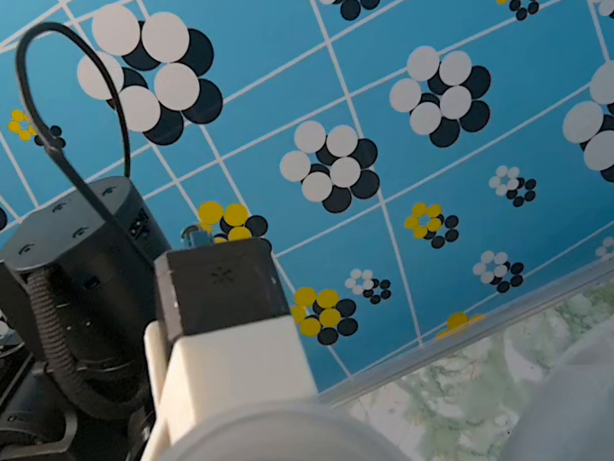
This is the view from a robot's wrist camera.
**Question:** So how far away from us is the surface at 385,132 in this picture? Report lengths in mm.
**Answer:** roughly 631 millimeters

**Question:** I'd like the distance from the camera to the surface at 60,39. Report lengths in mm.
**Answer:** roughly 540 millimeters

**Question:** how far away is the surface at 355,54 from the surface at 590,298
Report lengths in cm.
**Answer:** roughly 36.7 centimeters

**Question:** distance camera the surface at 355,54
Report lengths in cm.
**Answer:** roughly 58.8 centimeters

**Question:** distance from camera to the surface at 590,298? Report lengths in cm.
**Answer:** roughly 66.9 centimeters

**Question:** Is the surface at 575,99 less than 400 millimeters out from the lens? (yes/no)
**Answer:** no

